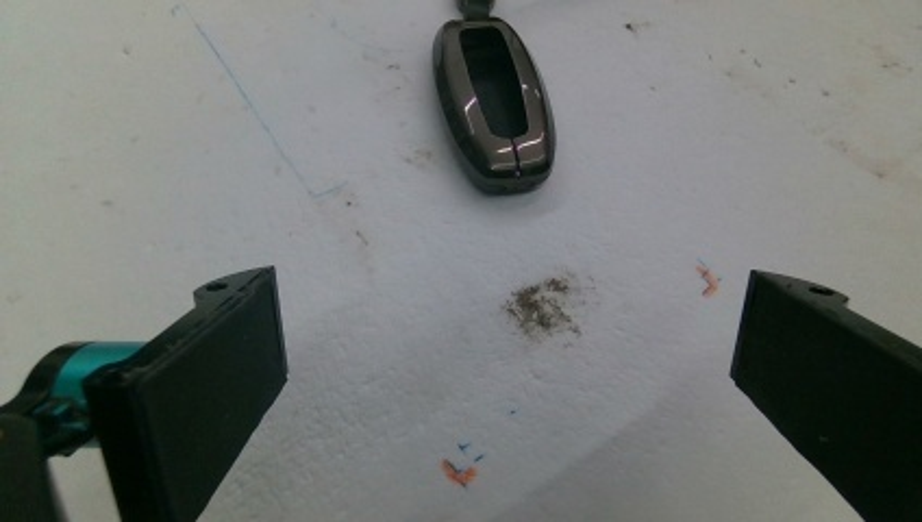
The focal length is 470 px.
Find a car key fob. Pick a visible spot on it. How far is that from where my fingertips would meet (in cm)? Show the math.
Where the fingertips would meet: at (501, 292), depth ~ 11.4 cm
Car key fob: at (494, 103), depth ~ 17.4 cm
Forward = object depth - fingertip depth = 17.4 - 11.4 = 6.0 cm
Right of the fingertips ~ 0.3 cm
Down from the fingertips ~ -6.6 cm
Straight-line distance = sqrt(forward**2 + right**2 + down**2) = sqrt(6.0**2 + 0.3**2 + (-6.6)**2) = 8.9 cm
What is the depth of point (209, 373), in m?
0.069
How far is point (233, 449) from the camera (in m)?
0.074
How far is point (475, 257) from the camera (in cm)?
15.8
